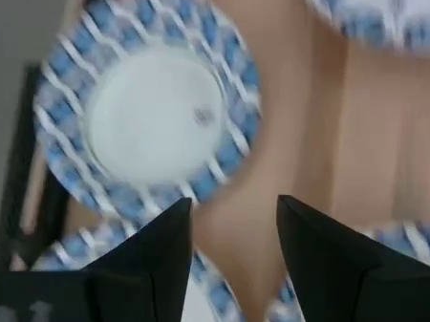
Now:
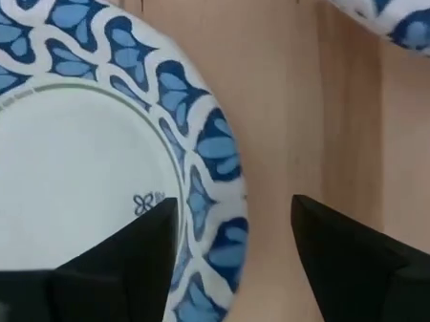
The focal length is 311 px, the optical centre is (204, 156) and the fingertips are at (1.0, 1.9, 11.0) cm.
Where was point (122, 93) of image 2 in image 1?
[200, 56]
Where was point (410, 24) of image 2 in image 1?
[347, 25]
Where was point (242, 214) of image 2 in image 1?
[257, 110]
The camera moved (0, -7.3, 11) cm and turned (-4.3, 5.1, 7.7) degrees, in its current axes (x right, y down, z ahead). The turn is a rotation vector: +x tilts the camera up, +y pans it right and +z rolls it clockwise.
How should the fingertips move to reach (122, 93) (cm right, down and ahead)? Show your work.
In image 1: (200, 56)
Lens distortion: small
With the camera's turn undone = (200, 56) rotated by (4.3, -5.1, -7.7) degrees = (156, 32)
Parallax in y = 32 - 93 = -61 px
Pixels from centre = 32 - 156 = -124 px
Depth = (focal length * move down - pixels from centre * move ahead) / parallax = (311 * (-7.3) - (-124) * 11) / (-61) = (-2270.3 - (-1364)) / (-61) = -906.3 / (-61) = 14.9 cm
Right of the camera = (x - centre x) * depth / focal length = (122 - 204) * 14.9 / 311 = -3.9 cm
Down from the camera = (y - centre y) * depth / focal length = (93 - 156) * 14.9 / 311 = -3.0 cm
Offset = (right, down, depth) - fingertips = (-3.9, -3.0, 14.9) - (1.0, 1.9, 11.0) = (-4.9, -4.9, 3.9) cm
Between the fingers? no
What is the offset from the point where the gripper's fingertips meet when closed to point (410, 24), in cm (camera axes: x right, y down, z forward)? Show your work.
In image 1: (347, 25)
Lens distortion: small
With the camera's turn undone = (347, 25) rotated by (4.3, -5.1, -7.7) degrees = (299, -15)
Parallax in x = 299 - 410 = -111 px
Pixels from centre = 299 - 204 = 95 px
Depth = (focal length * move right - pixels from centre * move ahead) / parallax = (311 * 0 - 95 * 11) / (-111) = (0 - 1045) / (-111) = -1045 / (-111) = 9.4 cm
Right of the camera ≈ 6.3 cm
Down from the camera ≈ -4.1 cm
Offset = (right, down, depth) - fingertips = (6.3, -4.1, 9.4) - (1.0, 1.9, 11.0) = (5.3, -6.0, -1.6) cm
Between the fingers? no
